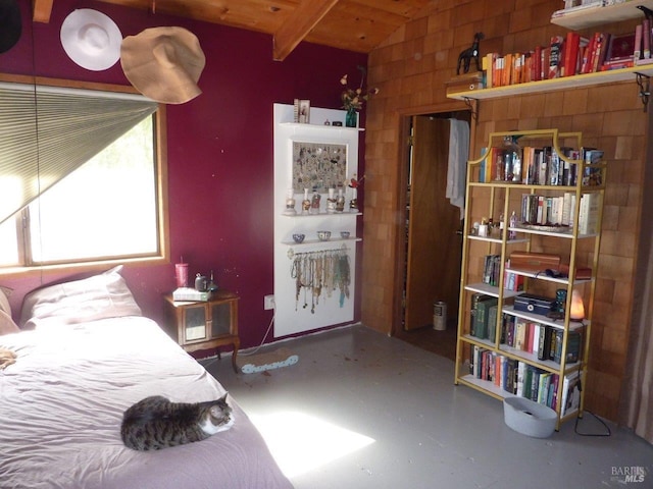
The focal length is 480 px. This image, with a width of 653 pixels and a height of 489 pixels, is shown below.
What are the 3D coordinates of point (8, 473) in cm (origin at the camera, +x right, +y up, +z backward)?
(-99, -71, -148)

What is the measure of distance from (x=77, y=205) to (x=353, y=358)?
233 cm

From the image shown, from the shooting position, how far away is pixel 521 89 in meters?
3.03

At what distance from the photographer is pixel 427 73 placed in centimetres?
386

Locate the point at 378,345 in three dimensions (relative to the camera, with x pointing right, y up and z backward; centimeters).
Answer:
(45, -88, -416)

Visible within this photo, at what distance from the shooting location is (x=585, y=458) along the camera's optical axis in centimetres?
252

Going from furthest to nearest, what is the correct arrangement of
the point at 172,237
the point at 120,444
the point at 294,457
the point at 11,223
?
1. the point at 172,237
2. the point at 11,223
3. the point at 294,457
4. the point at 120,444

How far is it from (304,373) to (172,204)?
5.18 feet

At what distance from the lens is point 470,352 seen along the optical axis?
366 cm

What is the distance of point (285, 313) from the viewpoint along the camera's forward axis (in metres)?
4.18

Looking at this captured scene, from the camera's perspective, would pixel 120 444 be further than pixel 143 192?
No

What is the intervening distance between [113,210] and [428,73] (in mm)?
2625

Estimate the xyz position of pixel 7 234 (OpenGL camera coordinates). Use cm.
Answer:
(-198, 6, -297)

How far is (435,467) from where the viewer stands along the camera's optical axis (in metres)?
2.45

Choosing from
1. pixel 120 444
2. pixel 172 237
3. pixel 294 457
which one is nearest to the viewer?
pixel 120 444

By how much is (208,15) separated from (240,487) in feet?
10.1

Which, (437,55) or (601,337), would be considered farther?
(437,55)

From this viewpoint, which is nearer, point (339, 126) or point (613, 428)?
point (613, 428)

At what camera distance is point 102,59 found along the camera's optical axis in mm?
3068

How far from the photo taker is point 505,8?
129 inches

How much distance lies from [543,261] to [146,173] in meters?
2.72

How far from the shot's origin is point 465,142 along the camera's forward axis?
15.4 feet

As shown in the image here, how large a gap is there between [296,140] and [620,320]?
105 inches
